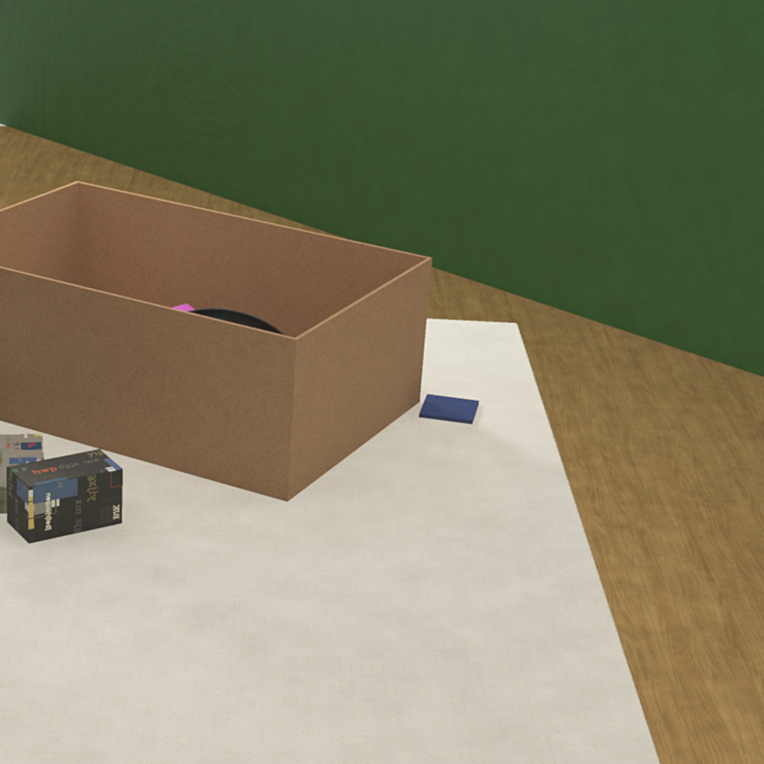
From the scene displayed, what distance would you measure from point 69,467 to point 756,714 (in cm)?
175.1

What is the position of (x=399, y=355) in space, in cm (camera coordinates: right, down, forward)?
(2.4, -3.7, 252.7)

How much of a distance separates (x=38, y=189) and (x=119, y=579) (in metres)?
4.417

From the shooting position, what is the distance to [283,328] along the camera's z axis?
8.850 ft

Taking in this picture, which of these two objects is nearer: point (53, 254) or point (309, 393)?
point (309, 393)

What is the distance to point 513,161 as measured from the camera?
18.054 ft

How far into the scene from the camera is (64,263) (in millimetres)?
2797

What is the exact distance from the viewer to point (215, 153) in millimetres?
6341

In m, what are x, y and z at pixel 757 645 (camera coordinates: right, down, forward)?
(0.763, 0.536, 3.690)

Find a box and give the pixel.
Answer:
[64, 495]

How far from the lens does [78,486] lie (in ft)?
7.077

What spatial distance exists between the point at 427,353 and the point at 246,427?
592mm

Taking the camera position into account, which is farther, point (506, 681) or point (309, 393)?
point (309, 393)

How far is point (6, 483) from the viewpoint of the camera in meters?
2.211

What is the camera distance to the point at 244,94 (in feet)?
20.270

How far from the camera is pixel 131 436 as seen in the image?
93.66 inches

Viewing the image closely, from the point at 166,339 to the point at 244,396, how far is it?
0.125m

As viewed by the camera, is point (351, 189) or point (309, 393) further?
point (351, 189)
